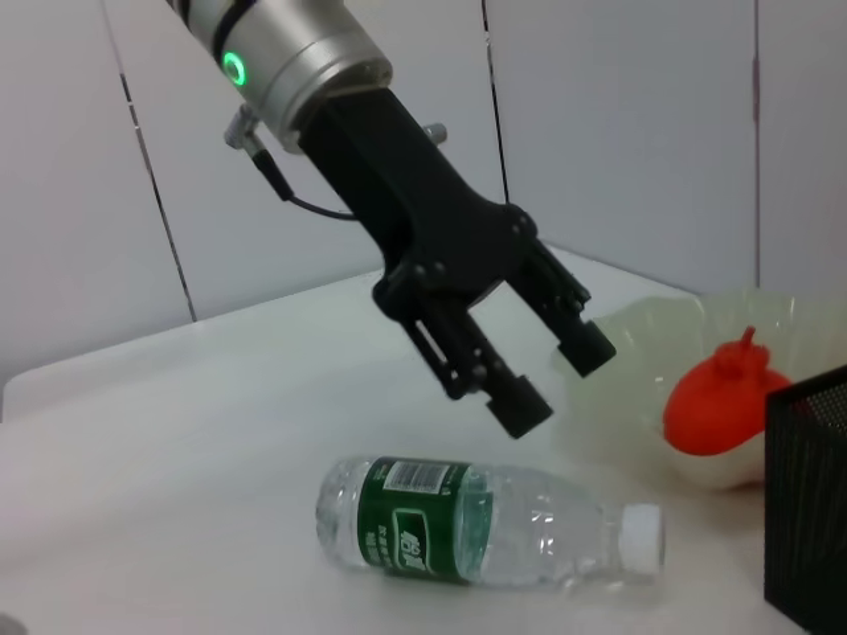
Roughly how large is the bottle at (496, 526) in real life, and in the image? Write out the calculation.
Real span ~ 18.1 cm
Opposite edges: (316, 511), (663, 540)
Span in the image = sqrt((663 - 316)**2 + (540 - 511)**2) = 348 px
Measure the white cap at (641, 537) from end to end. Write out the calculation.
Real span ~ 3.2 cm
Opposite edges: (641, 504), (641, 574)
Span in the image = 574 - 504 = 70 px
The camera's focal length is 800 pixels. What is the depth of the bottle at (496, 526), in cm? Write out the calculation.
Depth = focal length * real span / span in the image = 800 * 18.1 / 348 = 41.6 cm
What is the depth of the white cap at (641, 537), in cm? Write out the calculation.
Depth = focal length * real span / span in the image = 800 * 3.2 / 70 = 36.6 cm
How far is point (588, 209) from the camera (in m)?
0.86
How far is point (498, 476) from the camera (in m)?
0.42
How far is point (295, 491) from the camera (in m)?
0.54
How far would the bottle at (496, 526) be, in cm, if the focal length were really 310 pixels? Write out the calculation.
Depth = focal length * real span / span in the image = 310 * 18.1 / 348 = 16.1 cm
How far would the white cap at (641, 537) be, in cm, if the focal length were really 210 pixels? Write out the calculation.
Depth = focal length * real span / span in the image = 210 * 3.2 / 70 = 9.6 cm
